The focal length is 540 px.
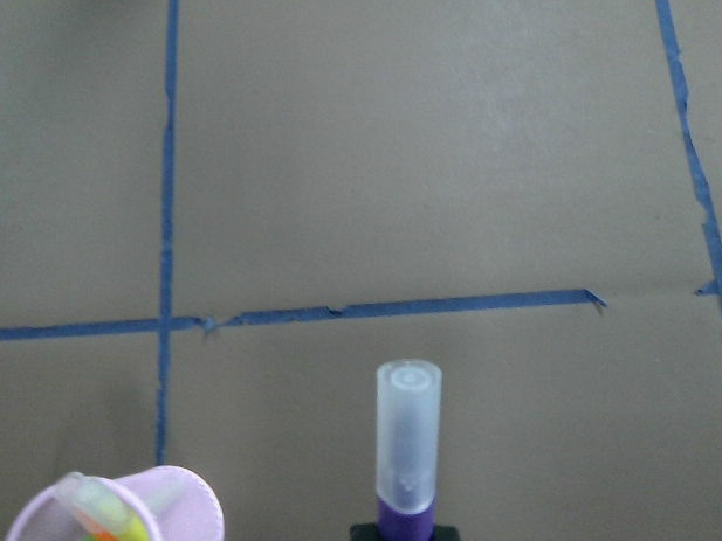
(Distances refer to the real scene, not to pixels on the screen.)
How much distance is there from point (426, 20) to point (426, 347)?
0.265 metres

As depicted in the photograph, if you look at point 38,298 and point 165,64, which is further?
point 165,64

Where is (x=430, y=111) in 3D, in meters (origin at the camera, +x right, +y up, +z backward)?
(0.054, 0.124, -0.420)

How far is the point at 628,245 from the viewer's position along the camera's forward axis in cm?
37.7

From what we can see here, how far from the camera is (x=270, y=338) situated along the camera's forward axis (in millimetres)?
393

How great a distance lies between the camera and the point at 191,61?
45.8 centimetres

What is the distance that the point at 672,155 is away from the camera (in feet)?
1.274

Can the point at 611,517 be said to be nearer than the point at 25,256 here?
Yes

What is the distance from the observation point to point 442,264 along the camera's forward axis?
39.0 cm

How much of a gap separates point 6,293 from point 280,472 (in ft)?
0.864

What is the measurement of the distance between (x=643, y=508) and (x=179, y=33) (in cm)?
50.3

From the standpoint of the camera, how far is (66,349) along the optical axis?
410 millimetres

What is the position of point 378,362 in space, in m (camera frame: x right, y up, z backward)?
(0.012, -0.065, -0.379)

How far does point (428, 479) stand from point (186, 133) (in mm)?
378

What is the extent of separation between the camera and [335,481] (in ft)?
1.193

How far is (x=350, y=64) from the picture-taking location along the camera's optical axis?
438 mm

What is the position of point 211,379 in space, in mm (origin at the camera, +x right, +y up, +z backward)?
(-108, -79, -391)

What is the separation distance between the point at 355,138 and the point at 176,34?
0.191 m

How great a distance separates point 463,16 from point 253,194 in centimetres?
22.2

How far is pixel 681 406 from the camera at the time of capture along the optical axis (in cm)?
34.9

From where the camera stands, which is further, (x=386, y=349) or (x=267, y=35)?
(x=267, y=35)

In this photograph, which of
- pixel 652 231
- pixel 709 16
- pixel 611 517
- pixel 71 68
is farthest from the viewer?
pixel 71 68

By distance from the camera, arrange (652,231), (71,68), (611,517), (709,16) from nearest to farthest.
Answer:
1. (611,517)
2. (652,231)
3. (709,16)
4. (71,68)
